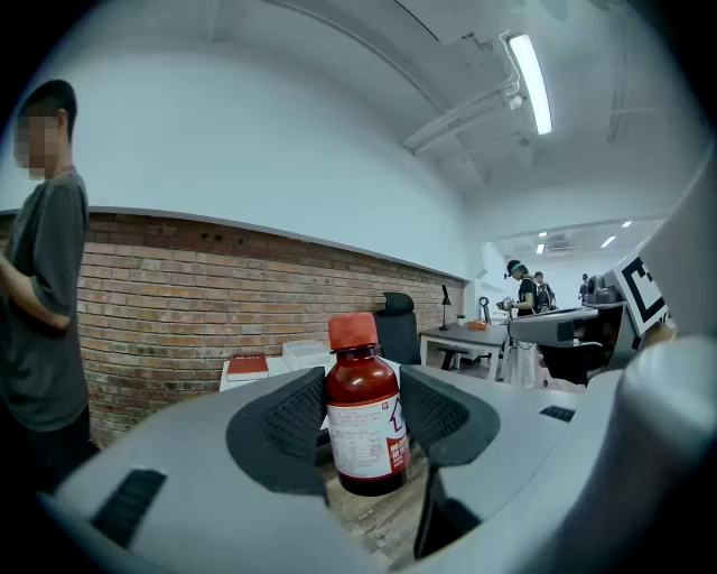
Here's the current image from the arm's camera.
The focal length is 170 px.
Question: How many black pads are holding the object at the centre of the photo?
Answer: Two black pads

Question: Estimate depth: the point at (462,243).
Answer: The point at (462,243) has a depth from the camera of 2.194 meters.

Question: Report the depth value at the point at (419,212).
Answer: The image puts the point at (419,212) at a depth of 1.501 meters.

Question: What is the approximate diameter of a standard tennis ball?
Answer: A standard tennis ball is approximately 6.7 centimetres in diameter.

Question: Which of the small brown bottle at pixel (362,422) and the point at (331,201) is at the greater distance from the camera?
Answer: Given the small brown bottle at pixel (362,422) and the point at (331,201), the farther one from the lens is the point at (331,201).

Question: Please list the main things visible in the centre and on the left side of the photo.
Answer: A brown bottle with a red cap, a gripper, a person in a dark shirt and a brick wall are visible.

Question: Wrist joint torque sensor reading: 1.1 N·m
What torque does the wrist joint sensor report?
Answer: 1.1 N·m

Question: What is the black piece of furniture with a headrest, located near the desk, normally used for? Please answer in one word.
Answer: Sitting

Question: Find out if the point at (317,193) is farther than 2 meters from the camera
Answer yes or no.
Answer: no

